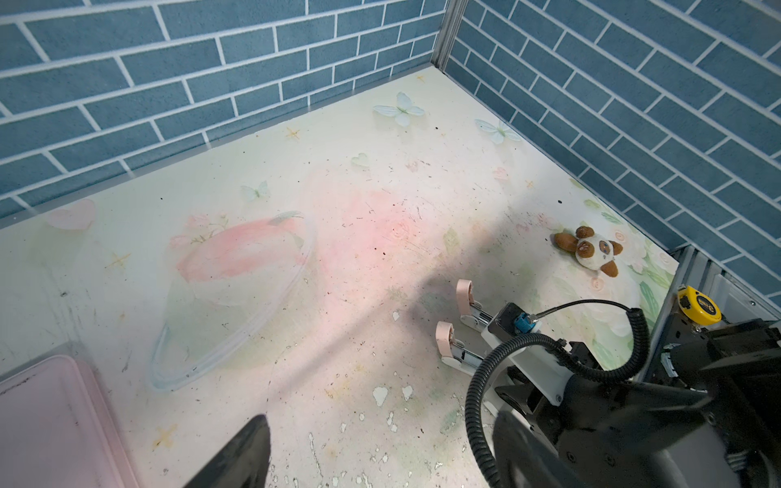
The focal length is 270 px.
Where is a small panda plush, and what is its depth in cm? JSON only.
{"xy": [595, 251], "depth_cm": 47.5}
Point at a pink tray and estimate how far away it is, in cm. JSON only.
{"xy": [61, 446], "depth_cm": 24.6}
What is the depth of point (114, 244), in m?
0.365
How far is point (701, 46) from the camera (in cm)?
44.4
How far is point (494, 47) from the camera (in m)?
0.662
